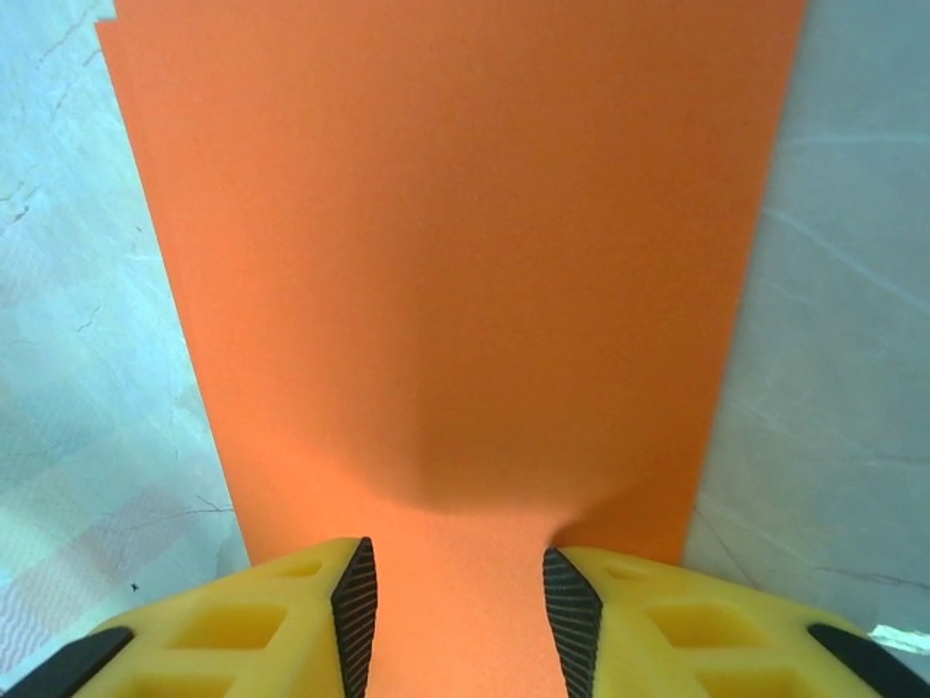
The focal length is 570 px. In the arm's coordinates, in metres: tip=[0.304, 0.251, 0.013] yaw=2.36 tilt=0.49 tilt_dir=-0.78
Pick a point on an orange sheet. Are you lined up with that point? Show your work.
Orange sheet: at (454, 226)
Where the gripper would land: (482, 543)
Error right in the picture ≈ -0.003 m
Error up in the picture ≈ 0.054 m
Picture right, in the arm's axes = (cos(yaw), sin(yaw)) = (cos(2.36), sin(2.36)) = (-0.710, 0.704)
Picture up, in the arm's axes = (-sin(yaw), cos(yaw)) = (-0.704, -0.710)
Move = error right × picture right + error up × picture up = -0.003 × (-0.710, 0.704) + 0.054 × (-0.704, -0.710) = (-0.036, -0.040) m
Goal = tip + move = (0.304, 0.251) + (-0.036, -0.040) = (0.268, 0.211) m
Distance to move = √((-0.036)² + (-0.040)²) = 0.054 m
Lined up (within 0.02 m)? 0.054 ≥ 0.02, so no
